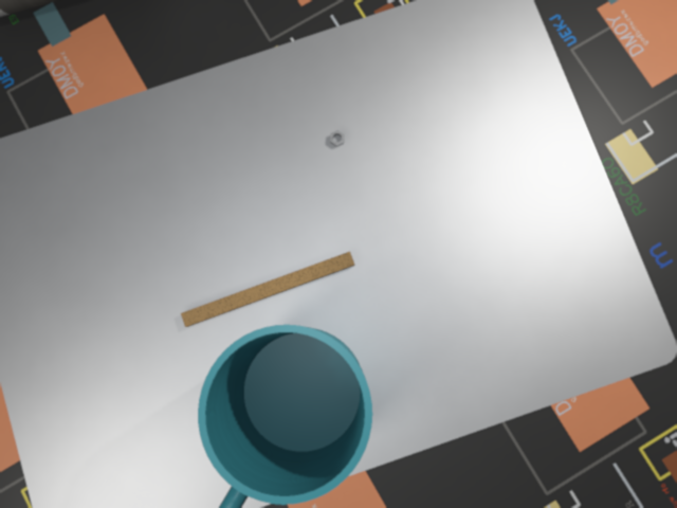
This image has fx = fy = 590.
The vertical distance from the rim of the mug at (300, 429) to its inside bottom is 4 in.
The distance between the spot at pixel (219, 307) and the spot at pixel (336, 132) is 6 in.
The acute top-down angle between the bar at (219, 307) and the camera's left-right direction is 20 deg.
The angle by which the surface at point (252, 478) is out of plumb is 0 deg.
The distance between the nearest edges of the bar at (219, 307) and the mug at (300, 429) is 1 in.
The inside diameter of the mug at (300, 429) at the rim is 3 in.
